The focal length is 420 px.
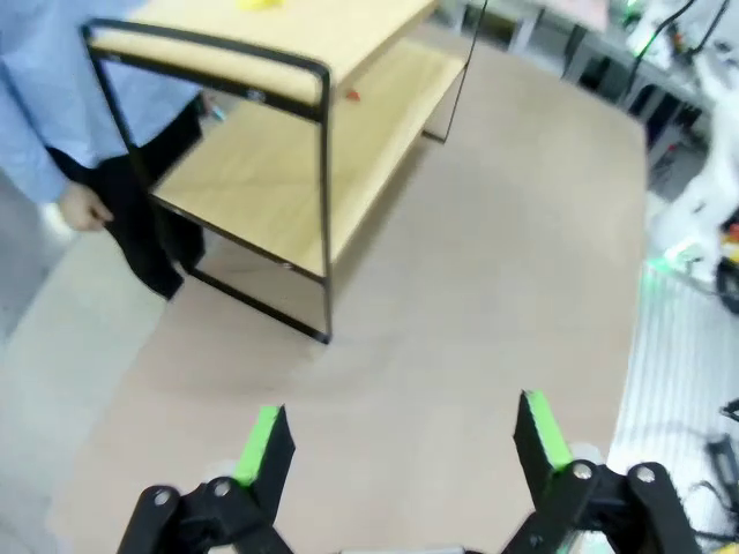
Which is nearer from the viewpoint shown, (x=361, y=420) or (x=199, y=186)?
(x=199, y=186)

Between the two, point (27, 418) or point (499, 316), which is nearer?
point (499, 316)

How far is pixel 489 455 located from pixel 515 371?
0.111 m

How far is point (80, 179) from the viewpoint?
22.45 inches

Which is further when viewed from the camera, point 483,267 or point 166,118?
point 166,118

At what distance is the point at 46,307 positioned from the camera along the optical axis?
1.303 m

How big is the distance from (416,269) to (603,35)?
152.7cm

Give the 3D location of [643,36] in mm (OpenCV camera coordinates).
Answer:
(1056, -1040, 1176)

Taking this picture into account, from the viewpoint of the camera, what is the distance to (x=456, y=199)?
0.599 meters

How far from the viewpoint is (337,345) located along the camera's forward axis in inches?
19.14

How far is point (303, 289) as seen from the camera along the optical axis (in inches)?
20.29

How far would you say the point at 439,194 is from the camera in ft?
1.968

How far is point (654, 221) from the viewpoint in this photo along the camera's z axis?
782mm

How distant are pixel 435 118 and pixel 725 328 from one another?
783mm

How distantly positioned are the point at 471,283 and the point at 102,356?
1.350m

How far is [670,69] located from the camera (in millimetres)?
1242

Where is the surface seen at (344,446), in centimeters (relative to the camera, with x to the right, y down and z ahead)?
(-3.7, 16.2, 43.5)
